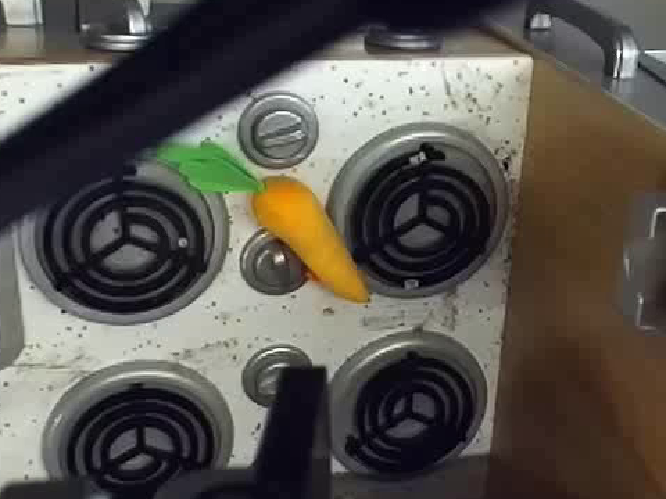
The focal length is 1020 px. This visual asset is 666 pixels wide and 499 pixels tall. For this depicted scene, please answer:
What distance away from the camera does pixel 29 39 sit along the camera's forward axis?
0.688 metres

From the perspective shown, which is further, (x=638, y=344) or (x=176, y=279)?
(x=176, y=279)

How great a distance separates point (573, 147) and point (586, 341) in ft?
0.411

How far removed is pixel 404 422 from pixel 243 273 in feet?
0.577

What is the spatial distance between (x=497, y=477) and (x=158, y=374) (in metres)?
0.271

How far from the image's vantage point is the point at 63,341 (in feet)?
2.330

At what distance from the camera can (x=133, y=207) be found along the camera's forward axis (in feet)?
2.193

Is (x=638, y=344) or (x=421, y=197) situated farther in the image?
(x=421, y=197)

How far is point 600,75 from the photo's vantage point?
66.8 cm

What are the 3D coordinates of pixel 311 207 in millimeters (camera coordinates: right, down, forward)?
(-13, -28, 675)

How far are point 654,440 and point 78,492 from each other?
49.9cm

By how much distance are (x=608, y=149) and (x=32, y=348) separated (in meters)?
0.401

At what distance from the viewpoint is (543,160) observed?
0.688 metres

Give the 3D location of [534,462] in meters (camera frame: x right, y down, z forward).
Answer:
(0.145, 0.153, 0.715)

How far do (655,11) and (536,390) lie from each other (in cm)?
33.8

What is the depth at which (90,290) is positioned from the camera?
0.685m

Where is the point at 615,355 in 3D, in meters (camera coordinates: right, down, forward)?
(0.171, 0.064, 0.600)

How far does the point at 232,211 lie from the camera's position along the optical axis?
69.1cm

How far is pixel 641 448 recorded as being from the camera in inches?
22.59

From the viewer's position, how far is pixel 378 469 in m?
0.788
